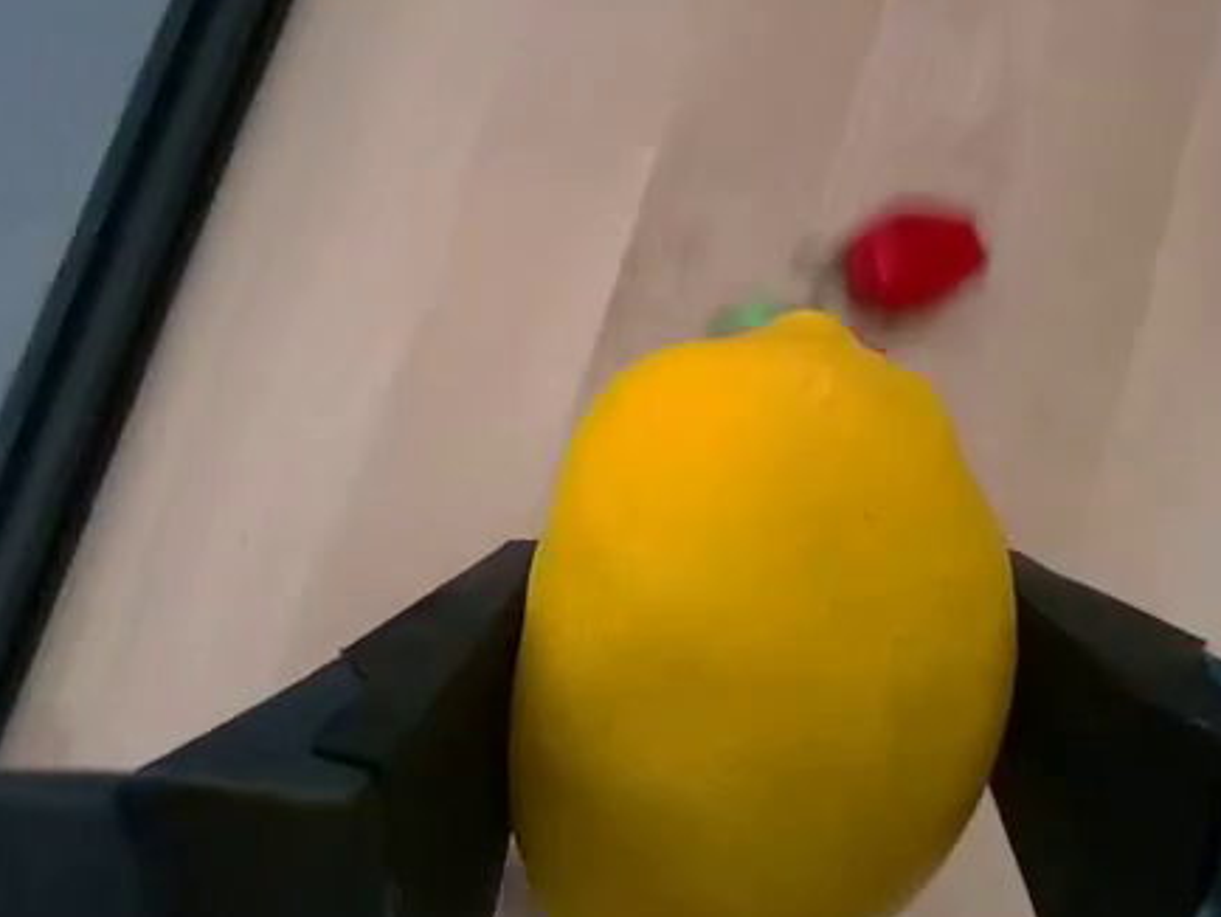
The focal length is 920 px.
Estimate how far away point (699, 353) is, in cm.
8.5
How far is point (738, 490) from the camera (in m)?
0.08
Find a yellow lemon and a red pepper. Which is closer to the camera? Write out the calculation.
Yellow lemon: pixel (769, 651), depth ≈ 7.2 cm
Red pepper: pixel (915, 254), depth ≈ 23.2 cm
Depths: 7.2 < 23.2
Closer: yellow lemon
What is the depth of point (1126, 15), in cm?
25.6
